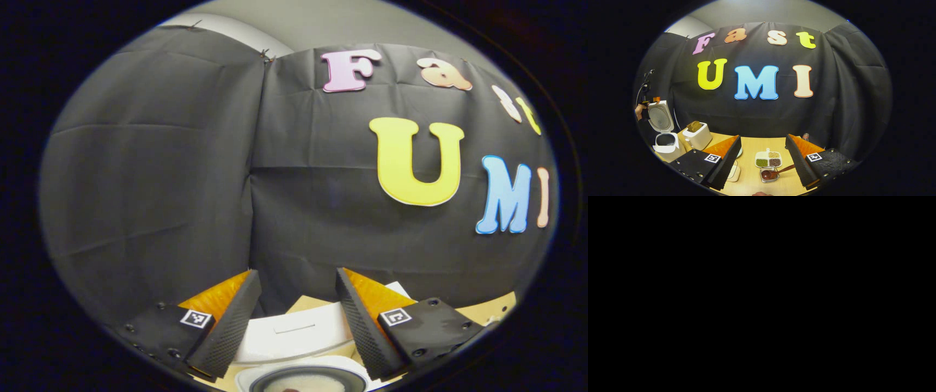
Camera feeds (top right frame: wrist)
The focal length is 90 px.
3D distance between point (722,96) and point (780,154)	25.2 inches
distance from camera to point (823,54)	23.1 inches
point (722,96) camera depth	25.9 inches
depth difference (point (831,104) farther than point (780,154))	6.0 inches
